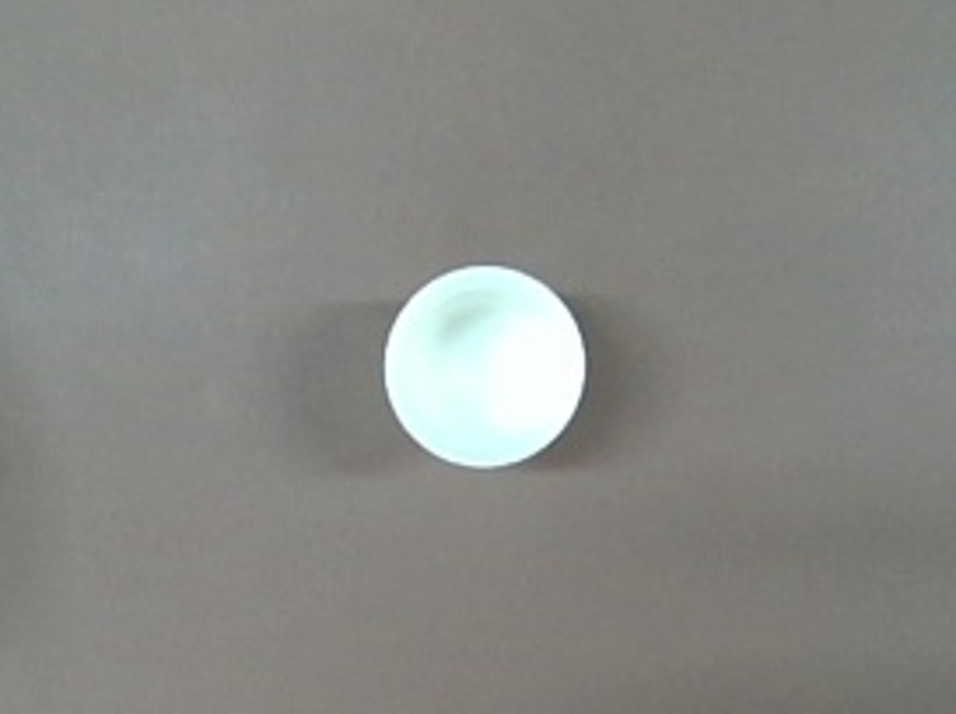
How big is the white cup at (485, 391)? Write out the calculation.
True size ~ 7.6 cm
Edge pixels: (485, 267), (485, 467)
Apparent size = 467 - 267 = 200 px
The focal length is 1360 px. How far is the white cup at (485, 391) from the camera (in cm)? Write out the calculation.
Distance = focal length * true size / apparent size = 1360 * 7.6 / 200 = 51.7 cm
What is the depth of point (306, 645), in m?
0.624
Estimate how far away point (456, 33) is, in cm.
58.8
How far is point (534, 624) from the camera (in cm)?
61.8
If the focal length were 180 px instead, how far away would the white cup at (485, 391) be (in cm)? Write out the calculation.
Distance = focal length * true size / apparent size = 180 * 7.6 / 200 = 6.8 cm
